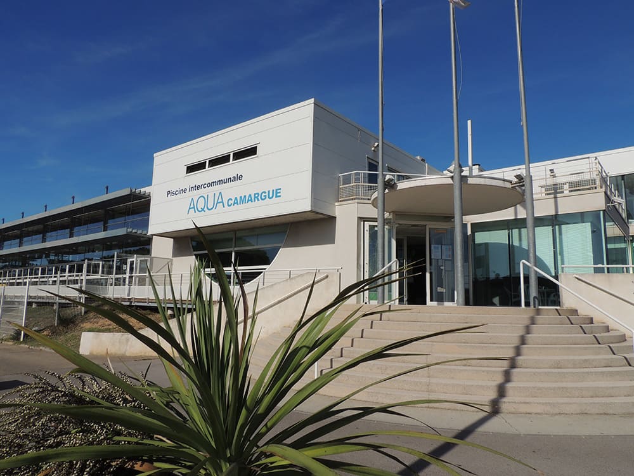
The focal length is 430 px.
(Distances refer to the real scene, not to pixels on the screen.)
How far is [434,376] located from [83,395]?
5.80 m

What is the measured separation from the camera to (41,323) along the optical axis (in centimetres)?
1994

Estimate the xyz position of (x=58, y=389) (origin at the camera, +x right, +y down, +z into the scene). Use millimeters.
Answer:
(-1545, 902, 2572)

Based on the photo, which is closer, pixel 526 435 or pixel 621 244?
pixel 526 435

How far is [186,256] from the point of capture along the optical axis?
21.5 meters

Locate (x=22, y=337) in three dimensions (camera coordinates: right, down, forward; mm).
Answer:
(-13166, 4464, 19281)

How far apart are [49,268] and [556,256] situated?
3834 centimetres

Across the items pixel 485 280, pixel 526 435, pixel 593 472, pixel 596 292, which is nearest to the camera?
pixel 593 472

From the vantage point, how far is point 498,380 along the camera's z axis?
22.3ft

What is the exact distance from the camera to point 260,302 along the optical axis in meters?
12.3

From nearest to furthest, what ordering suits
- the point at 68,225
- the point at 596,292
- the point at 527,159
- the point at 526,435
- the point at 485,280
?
the point at 526,435 → the point at 596,292 → the point at 527,159 → the point at 485,280 → the point at 68,225

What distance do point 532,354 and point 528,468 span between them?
3628 mm

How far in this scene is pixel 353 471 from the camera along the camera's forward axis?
1790 millimetres

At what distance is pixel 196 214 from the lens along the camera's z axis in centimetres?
1927

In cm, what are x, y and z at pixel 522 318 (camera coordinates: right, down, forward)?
(417, 163, 874)

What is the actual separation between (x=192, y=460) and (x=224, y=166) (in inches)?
687

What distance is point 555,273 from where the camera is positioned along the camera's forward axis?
14172 millimetres

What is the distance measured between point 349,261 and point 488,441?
10762 millimetres

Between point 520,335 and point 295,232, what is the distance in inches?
418

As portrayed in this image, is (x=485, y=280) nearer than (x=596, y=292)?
No

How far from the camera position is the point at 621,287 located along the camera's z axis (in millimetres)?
9125

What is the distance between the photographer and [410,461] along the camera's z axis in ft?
14.0

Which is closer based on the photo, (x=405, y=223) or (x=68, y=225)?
(x=405, y=223)
